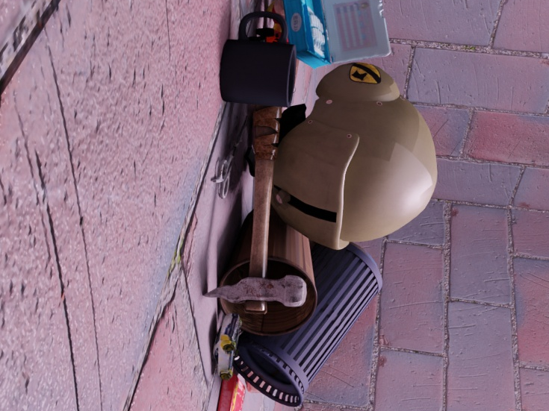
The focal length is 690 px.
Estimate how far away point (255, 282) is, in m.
0.816
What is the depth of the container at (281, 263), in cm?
97.9
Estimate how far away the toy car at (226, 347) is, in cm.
93.7
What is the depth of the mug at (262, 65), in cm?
79.4
